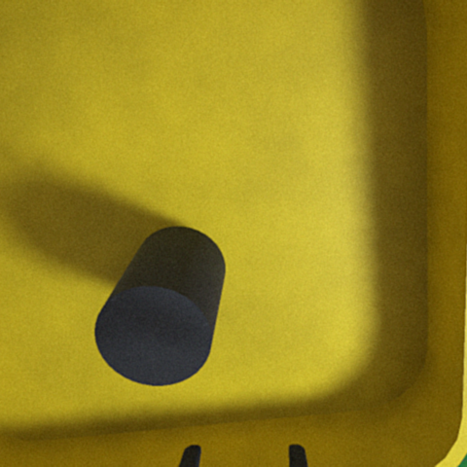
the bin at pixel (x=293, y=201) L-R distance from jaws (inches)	right: 0.7
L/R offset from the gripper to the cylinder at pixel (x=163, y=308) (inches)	left: 1.2
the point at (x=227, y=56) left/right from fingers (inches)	left: 0.4
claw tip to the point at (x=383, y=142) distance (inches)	5.1
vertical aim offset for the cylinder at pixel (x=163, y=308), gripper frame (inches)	up: 1.1
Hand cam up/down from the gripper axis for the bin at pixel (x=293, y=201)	up
